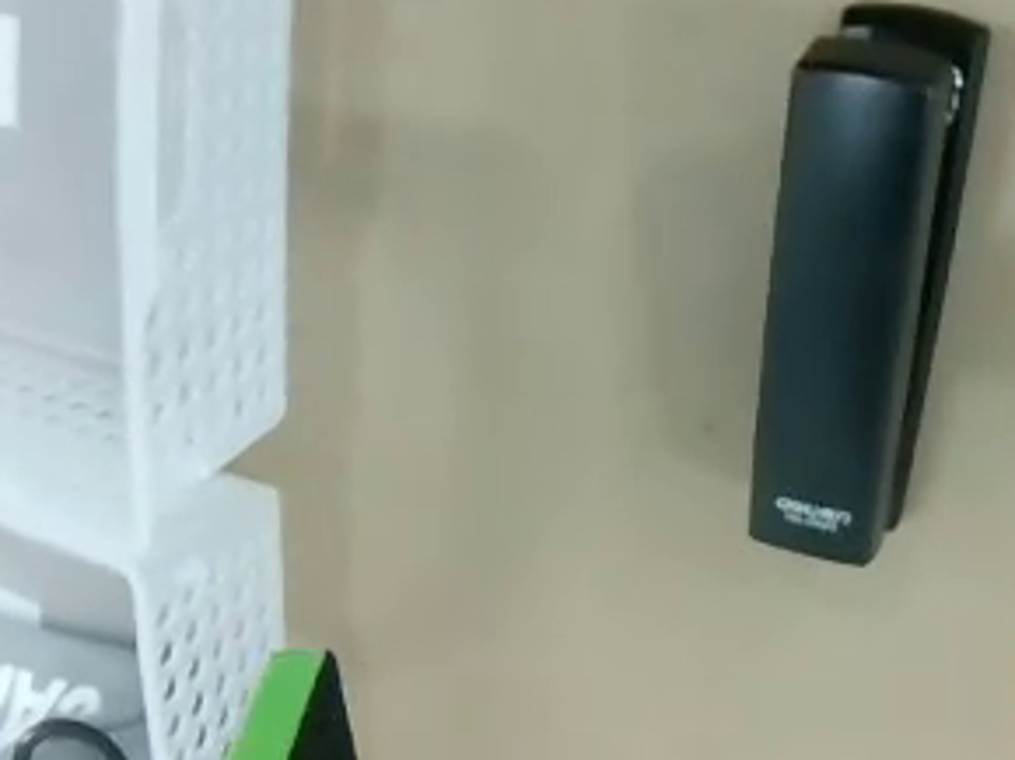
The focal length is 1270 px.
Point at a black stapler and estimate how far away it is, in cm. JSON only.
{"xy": [883, 110], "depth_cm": 22.7}
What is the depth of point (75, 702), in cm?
38.2
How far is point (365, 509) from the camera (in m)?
0.354
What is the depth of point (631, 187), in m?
0.304
